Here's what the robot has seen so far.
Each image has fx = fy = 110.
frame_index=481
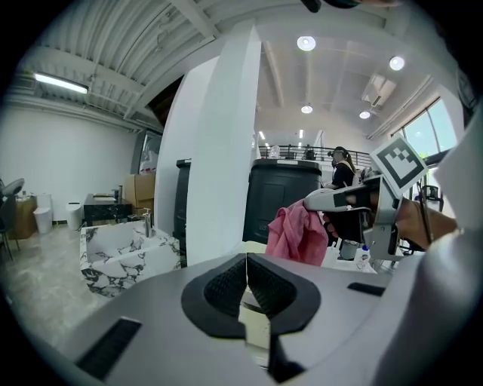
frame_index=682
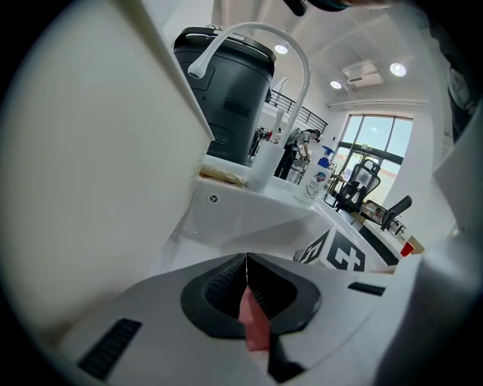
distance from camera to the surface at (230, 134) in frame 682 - 48.1 cm
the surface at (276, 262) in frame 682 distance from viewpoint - 8.1 cm
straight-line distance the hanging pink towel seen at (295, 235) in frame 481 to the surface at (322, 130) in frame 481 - 655.9 cm
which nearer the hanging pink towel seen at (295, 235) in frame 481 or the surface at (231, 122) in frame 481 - The hanging pink towel seen at (295, 235) in frame 481
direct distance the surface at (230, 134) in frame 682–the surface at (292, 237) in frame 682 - 48.4 cm
